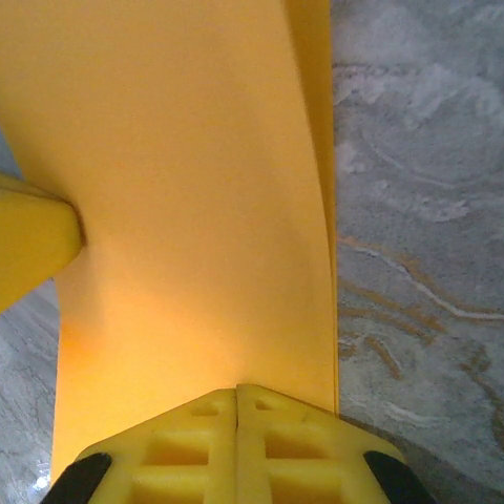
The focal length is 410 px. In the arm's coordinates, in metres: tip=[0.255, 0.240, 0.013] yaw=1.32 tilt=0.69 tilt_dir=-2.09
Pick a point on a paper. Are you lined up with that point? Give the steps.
Paper: at (155, 112)
Going straight down, the gripper lands at: (242, 404)
Gap right in the image ≈ -0.019 m
Gap up in the image ≈ 0.064 m
Image right, in the arm's axes = (cos(yaw), sin(yaw)) = (cos(1.32), sin(1.32)) = (0.248, 0.969)
Image up, in the arm's axes = (-sin(yaw), cos(yaw)) = (-0.969, 0.248)
Move = gap right × image right + gap up × image up = -0.019 × (0.248, 0.969) + 0.064 × (-0.969, 0.248) = (-0.067, -0.003) m
Goal = tip + move = (0.255, 0.240) + (-0.067, -0.003) = (0.188, 0.237) m
Length of the move = √((-0.067)² + (-0.003)²) = 0.067 m
Lined up (within 0.02 m)? 0.067 ≥ 0.02, so no
